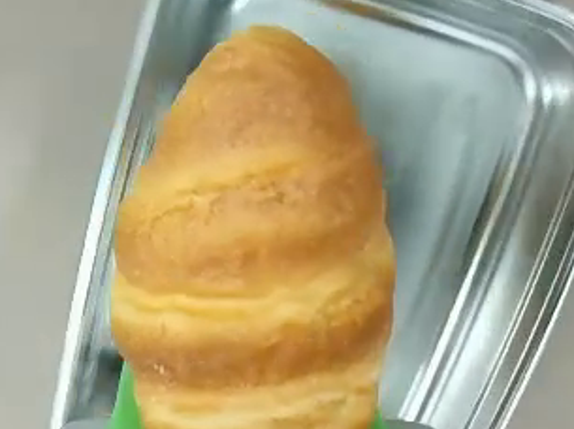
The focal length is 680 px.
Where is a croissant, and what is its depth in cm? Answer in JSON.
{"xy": [251, 281], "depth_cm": 9.8}
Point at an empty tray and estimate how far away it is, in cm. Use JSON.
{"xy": [501, 157], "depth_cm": 21.0}
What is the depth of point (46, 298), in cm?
24.8
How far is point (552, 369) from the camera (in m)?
0.228
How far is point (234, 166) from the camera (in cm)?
10.0
